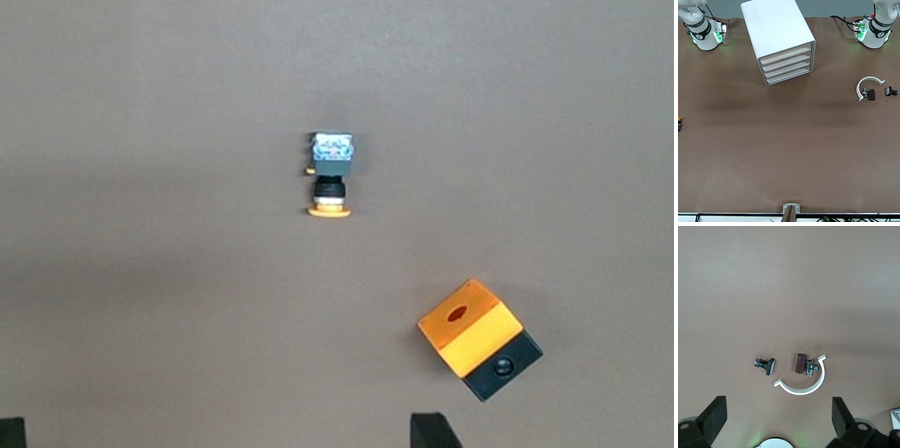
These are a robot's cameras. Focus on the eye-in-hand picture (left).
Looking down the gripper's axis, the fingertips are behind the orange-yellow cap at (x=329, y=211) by 434mm.
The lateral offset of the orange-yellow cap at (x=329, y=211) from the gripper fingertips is 77mm to the right.
